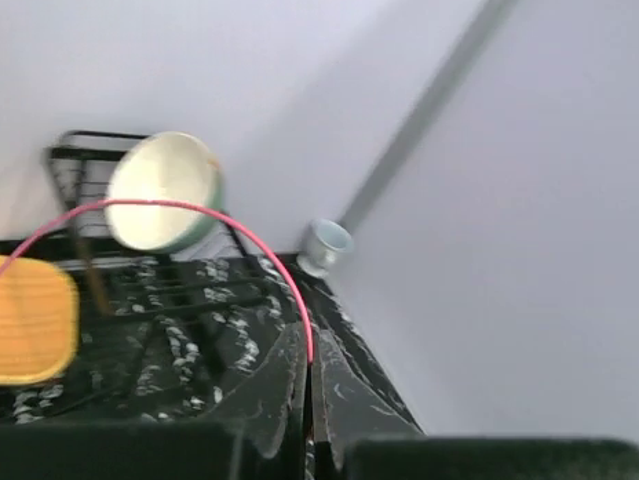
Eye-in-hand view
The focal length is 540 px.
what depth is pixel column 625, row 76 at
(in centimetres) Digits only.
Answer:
74.5
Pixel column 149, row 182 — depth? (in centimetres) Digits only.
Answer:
70.2
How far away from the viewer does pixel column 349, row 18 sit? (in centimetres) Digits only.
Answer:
76.9
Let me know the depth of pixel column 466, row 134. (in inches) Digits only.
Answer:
36.8
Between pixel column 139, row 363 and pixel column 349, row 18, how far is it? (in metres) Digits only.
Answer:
0.583
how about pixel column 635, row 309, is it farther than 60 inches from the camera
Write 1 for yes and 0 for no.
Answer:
0
